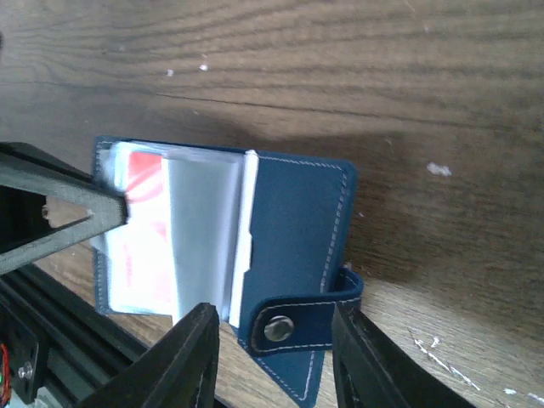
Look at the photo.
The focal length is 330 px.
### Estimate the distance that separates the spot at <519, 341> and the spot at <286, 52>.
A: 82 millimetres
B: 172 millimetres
B

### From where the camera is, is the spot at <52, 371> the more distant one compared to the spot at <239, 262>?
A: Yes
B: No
A

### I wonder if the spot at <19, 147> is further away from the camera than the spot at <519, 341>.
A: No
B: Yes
B

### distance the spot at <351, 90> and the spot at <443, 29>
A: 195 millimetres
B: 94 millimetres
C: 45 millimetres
C

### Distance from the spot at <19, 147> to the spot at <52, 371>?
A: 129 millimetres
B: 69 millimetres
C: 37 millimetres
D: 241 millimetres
D

